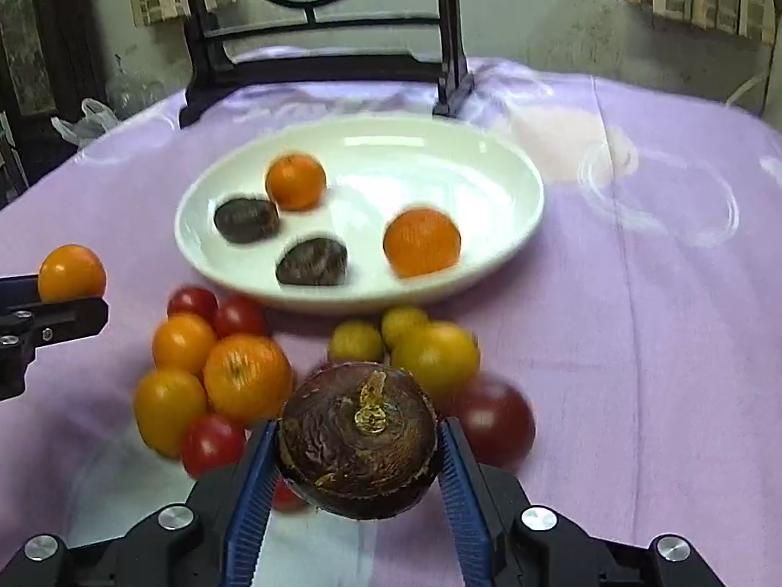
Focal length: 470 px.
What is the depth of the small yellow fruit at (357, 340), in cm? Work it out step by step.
Physical size: about 2.5 cm
Endpoints: (330, 340), (381, 340)
Size in the image = 381 - 330 = 51 px
Distance = focal length * physical size / size in the image = 470 * 2.5 / 51 = 23.0 cm
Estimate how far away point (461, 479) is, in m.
0.093
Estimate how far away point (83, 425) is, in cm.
22.4
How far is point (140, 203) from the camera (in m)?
0.396
